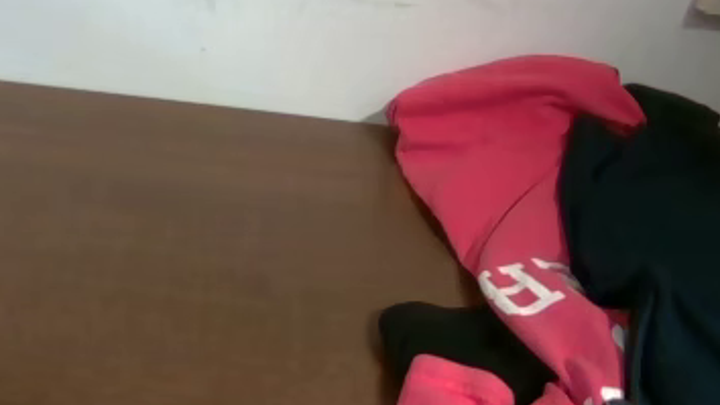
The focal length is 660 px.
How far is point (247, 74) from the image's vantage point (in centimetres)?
59.9

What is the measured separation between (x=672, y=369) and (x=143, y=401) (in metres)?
0.240

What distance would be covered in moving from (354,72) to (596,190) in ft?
0.776

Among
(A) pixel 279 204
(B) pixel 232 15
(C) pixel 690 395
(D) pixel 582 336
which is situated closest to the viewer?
(C) pixel 690 395

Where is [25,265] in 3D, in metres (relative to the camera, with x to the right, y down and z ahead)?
(-0.196, 0.037, 0.366)

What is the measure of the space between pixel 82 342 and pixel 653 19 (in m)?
0.536

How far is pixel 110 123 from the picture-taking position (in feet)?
1.771

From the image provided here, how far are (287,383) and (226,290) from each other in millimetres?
78

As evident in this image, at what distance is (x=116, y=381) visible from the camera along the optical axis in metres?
0.308

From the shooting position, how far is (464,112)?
56.9 cm

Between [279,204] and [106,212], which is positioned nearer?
[106,212]

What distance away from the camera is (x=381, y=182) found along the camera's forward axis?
532 mm

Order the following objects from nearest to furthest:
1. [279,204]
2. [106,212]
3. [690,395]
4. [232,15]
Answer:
1. [690,395]
2. [106,212]
3. [279,204]
4. [232,15]

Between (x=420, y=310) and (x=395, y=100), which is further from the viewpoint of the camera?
(x=395, y=100)

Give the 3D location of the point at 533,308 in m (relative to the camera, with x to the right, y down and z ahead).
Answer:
(0.092, 0.057, 0.371)

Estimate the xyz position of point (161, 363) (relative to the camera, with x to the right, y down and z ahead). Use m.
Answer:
(-0.100, 0.081, 0.325)

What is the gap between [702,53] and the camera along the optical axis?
625mm

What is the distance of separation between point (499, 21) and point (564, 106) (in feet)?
0.311

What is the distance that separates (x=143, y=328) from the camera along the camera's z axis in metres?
0.342

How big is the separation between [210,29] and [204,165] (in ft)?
0.473

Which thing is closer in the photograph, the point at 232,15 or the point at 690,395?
the point at 690,395

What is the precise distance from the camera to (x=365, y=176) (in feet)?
1.765

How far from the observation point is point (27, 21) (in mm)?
555
